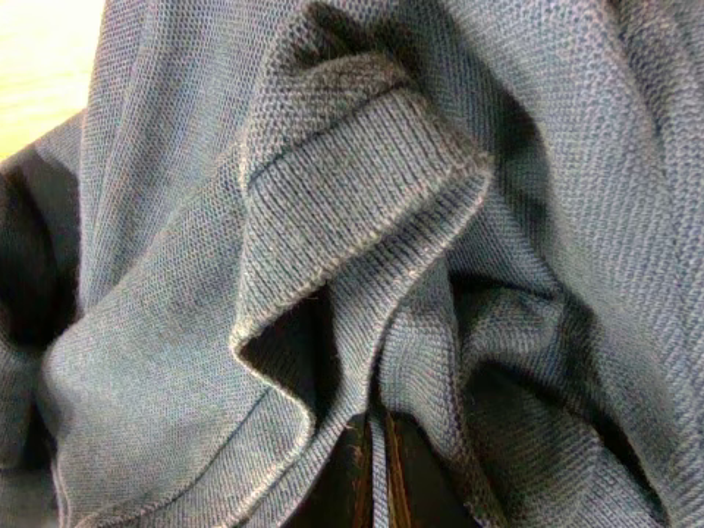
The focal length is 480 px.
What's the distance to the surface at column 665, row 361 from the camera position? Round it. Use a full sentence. From where the picture was taken, the surface at column 665, row 361 is about 8 centimeters away.
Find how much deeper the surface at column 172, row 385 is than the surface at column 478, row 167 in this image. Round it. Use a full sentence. The additional distance from the camera to the surface at column 172, row 385, beyond the surface at column 478, row 167, is 6 centimeters.
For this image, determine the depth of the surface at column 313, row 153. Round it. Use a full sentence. The camera is separated from the surface at column 313, row 153 by 7 centimeters.
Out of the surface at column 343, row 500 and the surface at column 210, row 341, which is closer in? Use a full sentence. In the depth comparison of the surface at column 343, row 500 and the surface at column 210, row 341, the closer one is the surface at column 343, row 500.
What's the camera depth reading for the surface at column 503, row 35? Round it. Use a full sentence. The surface at column 503, row 35 appears at a camera distance of 8 centimeters.
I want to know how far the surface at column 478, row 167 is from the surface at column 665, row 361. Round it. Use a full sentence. In the real scene, the surface at column 478, row 167 and the surface at column 665, row 361 are separated by 5 centimeters, point to point.
